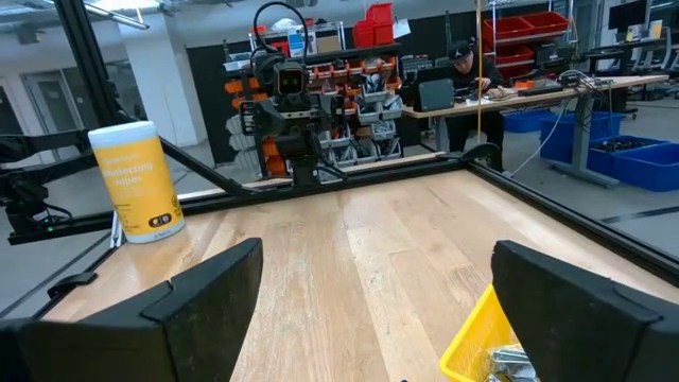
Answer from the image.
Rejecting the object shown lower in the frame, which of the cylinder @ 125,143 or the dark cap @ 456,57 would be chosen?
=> the dark cap
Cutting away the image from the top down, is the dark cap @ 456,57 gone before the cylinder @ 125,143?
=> yes
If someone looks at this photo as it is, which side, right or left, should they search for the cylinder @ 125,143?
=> left
